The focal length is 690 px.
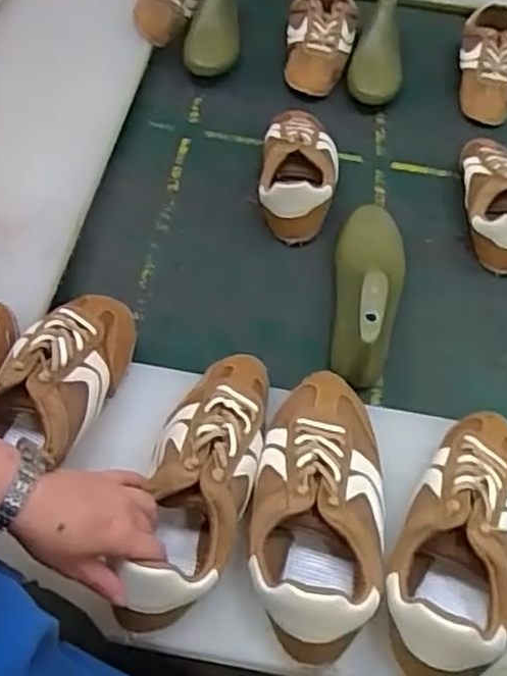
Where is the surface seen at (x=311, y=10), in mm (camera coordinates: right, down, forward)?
(90, -506, 1048)

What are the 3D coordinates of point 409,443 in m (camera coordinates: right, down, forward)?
(0.147, 0.099, 0.665)

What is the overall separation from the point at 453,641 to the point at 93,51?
0.865m

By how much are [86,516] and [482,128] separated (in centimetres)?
84.3

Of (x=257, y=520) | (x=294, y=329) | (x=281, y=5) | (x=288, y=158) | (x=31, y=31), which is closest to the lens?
(x=257, y=520)

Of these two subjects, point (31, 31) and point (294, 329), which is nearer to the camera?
point (294, 329)

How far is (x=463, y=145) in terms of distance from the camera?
0.966 metres

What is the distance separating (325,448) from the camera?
607mm

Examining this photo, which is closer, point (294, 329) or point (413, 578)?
point (413, 578)

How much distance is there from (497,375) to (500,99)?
461 millimetres

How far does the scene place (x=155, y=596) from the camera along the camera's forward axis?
505 mm

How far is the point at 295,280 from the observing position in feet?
2.653

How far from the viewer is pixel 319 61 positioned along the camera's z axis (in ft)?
3.334

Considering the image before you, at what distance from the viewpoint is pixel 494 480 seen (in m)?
0.598

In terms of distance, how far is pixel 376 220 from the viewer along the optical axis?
834mm

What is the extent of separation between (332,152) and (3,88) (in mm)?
449

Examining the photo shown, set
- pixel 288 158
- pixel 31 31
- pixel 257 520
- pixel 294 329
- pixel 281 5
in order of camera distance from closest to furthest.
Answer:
pixel 257 520 → pixel 294 329 → pixel 288 158 → pixel 31 31 → pixel 281 5

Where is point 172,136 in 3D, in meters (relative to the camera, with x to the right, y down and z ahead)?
(-0.112, -0.281, 0.946)

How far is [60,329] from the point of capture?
2.052 ft

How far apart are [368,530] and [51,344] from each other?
0.311m

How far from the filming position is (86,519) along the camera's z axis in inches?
18.37

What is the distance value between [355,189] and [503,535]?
51.2cm
